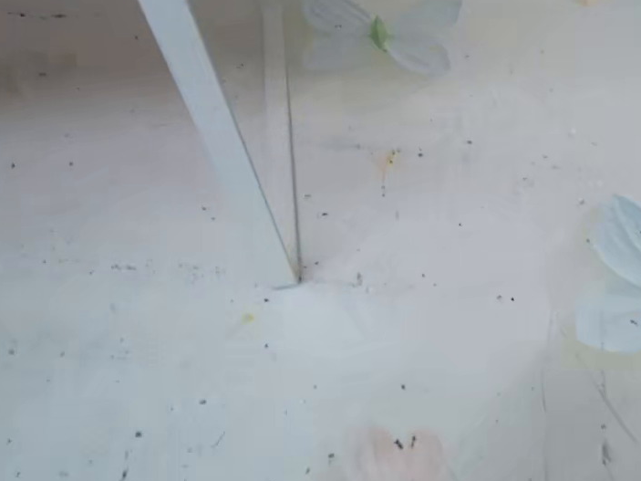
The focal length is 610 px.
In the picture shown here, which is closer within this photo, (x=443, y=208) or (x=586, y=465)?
(x=586, y=465)

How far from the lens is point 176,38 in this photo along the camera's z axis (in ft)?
0.628

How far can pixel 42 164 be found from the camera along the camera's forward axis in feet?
1.157

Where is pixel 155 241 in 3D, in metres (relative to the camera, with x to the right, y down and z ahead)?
(-0.068, 0.000, 0.311)

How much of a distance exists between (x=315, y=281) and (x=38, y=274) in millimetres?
118

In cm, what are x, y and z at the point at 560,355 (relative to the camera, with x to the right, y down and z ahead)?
(9.9, 4.5, 23.9)

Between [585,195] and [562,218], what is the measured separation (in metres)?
0.020

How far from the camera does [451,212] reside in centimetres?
29.2

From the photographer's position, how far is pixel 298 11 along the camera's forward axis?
40.5cm

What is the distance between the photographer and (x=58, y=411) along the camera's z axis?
0.885ft

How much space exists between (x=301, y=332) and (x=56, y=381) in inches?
3.60

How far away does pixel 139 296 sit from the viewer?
0.295 meters

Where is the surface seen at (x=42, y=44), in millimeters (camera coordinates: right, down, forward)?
(-151, -107, 415)

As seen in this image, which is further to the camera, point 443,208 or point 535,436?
point 443,208

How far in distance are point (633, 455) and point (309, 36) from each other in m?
0.288

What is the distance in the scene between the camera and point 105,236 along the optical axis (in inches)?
12.52

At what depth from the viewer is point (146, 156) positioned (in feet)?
1.132

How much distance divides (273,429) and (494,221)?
128mm

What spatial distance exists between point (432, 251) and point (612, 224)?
0.088 m

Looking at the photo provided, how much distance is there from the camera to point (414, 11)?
0.392 m
